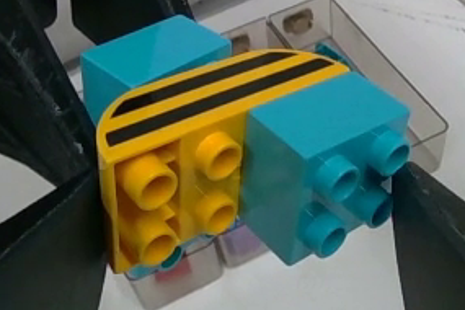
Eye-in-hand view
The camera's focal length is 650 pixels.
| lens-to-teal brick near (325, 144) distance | 13 centimetres |
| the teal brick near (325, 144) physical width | 4 centimetres |
